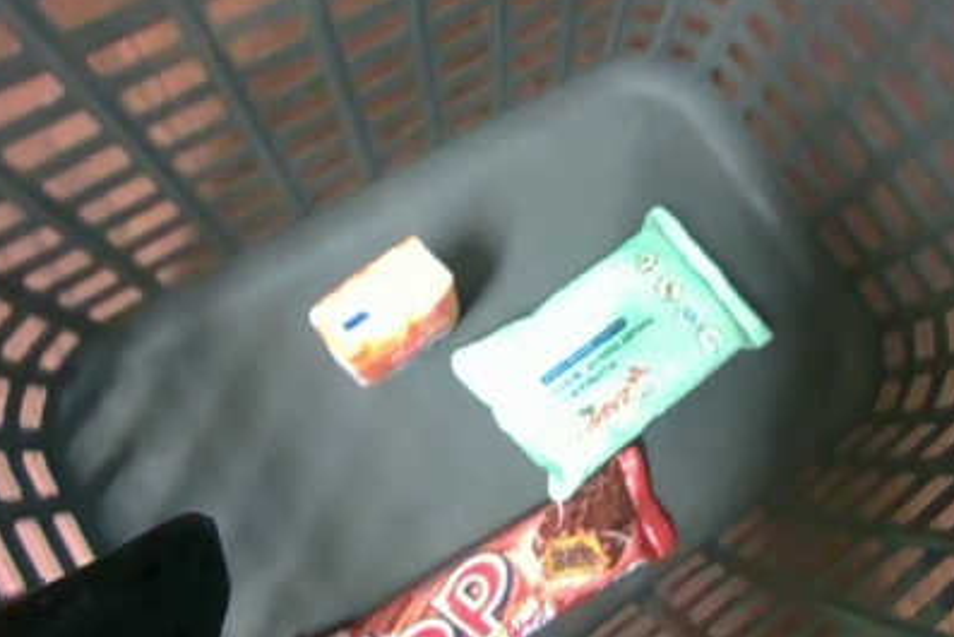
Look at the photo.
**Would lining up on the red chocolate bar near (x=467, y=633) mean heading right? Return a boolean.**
False

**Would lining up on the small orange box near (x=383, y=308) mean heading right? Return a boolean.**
False

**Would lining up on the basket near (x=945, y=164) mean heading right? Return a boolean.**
True

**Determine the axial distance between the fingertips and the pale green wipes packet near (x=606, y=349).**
24.0 cm

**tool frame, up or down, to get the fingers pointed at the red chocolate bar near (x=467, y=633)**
Down

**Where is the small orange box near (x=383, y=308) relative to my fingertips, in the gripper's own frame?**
8.0 cm left / 7.2 cm down / 20.1 cm forward

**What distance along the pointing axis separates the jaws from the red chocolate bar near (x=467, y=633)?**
15.9 cm

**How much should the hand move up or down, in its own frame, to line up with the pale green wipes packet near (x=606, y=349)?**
11.4 cm down

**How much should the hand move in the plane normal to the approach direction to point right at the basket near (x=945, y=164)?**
14.2 cm right / 2.1 cm down

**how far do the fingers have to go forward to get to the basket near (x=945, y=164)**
22.8 cm

